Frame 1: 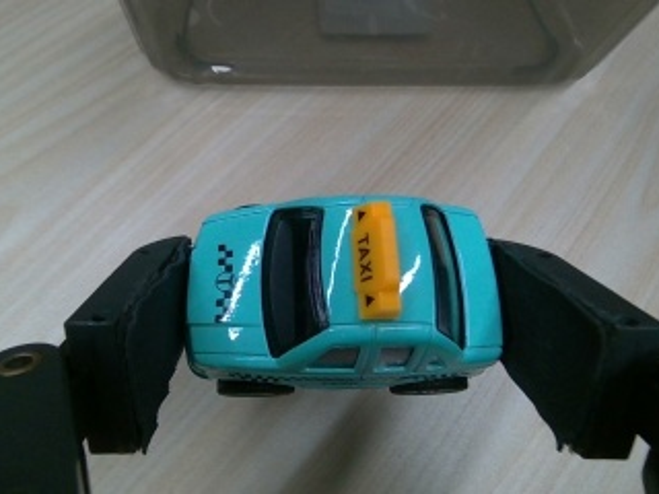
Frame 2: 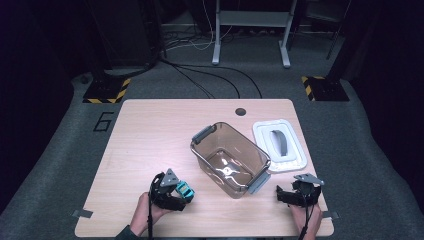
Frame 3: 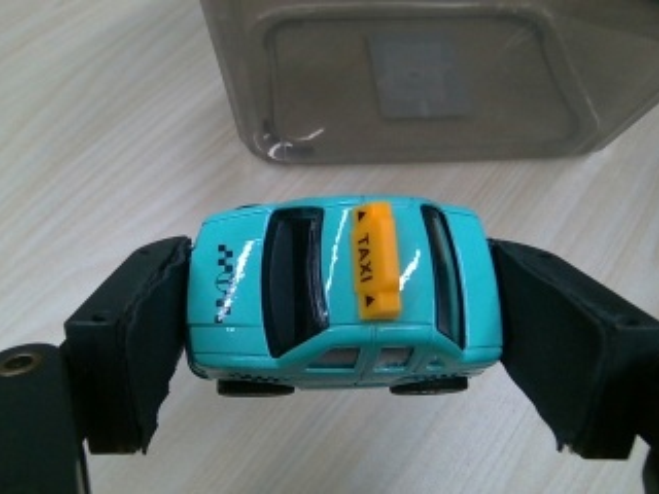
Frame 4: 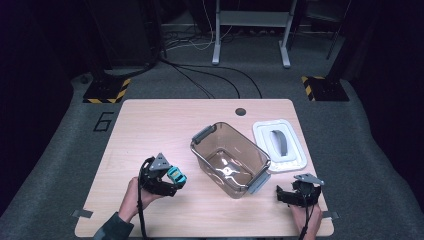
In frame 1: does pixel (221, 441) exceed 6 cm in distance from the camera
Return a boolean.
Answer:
true
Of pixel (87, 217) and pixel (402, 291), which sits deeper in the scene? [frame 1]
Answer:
pixel (87, 217)
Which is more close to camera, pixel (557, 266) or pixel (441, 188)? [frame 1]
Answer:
pixel (557, 266)
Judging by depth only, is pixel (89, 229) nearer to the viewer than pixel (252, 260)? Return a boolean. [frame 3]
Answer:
false
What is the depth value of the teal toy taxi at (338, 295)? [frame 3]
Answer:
7.8 cm
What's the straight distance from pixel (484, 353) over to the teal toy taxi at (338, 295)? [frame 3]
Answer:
3.0 cm
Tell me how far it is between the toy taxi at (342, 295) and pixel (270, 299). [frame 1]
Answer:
1.3 cm
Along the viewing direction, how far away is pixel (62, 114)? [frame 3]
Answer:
23.9 cm
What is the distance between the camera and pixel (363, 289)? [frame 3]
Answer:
7.7 cm
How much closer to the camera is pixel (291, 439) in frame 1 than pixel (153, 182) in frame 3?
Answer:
9.1 cm
